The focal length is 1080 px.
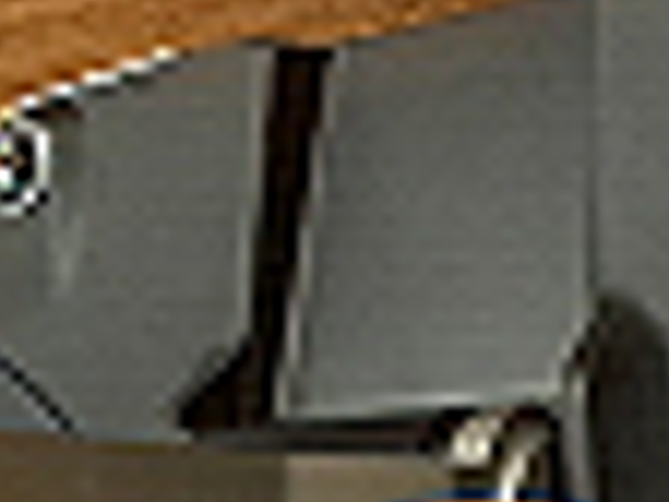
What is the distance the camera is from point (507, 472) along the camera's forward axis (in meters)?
0.410

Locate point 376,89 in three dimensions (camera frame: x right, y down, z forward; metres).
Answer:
(0.026, -0.091, 0.629)

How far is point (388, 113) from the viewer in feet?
2.031

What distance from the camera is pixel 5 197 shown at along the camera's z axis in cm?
70.1

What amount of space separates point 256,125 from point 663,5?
0.236 metres

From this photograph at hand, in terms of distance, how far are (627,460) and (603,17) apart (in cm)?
20.8

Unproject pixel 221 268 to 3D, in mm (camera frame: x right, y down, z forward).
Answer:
(-57, 11, 604)

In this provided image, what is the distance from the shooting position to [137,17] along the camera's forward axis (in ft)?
3.566

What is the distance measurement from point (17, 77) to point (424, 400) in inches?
29.31

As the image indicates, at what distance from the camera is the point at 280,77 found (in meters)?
0.631

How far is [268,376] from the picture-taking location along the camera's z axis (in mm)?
598

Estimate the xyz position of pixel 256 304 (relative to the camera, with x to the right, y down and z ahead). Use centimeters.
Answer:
(-3.9, 2.9, 59.4)

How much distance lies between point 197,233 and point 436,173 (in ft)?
0.441

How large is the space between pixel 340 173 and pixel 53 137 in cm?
17.8

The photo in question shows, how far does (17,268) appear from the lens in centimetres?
68.2

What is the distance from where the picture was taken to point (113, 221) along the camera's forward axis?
655 mm

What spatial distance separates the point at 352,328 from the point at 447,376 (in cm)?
6.8

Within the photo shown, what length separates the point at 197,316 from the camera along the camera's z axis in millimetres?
604
